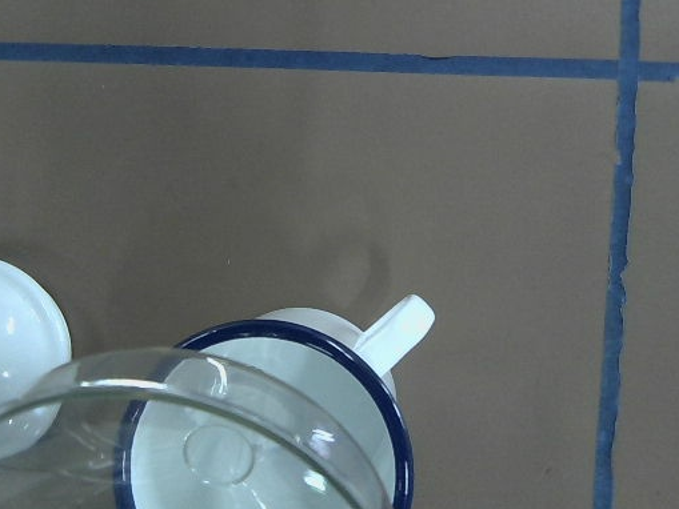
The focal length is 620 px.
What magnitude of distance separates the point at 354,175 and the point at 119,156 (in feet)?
0.414

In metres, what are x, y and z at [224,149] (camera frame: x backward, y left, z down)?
(-0.326, 0.060, -0.055)

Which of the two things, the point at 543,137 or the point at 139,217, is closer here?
the point at 543,137

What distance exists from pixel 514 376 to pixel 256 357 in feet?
0.496

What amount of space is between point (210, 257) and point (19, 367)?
0.384 ft

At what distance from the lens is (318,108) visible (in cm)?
32.1

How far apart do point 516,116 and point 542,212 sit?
5.0 centimetres

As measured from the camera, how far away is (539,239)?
313mm

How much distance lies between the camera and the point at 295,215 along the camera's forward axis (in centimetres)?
32.4

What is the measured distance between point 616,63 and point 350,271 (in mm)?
171

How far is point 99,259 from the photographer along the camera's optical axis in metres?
0.335

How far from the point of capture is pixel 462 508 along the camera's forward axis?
0.322 metres

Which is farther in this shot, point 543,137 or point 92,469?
point 543,137

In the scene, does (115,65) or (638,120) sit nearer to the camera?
(638,120)

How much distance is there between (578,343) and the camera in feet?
1.027

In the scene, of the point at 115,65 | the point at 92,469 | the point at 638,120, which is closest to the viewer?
the point at 92,469

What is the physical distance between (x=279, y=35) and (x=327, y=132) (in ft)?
0.187

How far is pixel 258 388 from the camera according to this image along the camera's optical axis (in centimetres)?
21.0

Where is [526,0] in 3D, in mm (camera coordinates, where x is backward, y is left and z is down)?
(-309, -95, -129)

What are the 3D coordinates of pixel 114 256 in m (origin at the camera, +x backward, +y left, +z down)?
(-0.334, 0.121, 0.001)

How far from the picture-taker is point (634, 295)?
31.0 centimetres

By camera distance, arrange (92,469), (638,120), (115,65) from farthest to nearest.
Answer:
(115,65), (638,120), (92,469)

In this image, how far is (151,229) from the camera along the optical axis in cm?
33.2
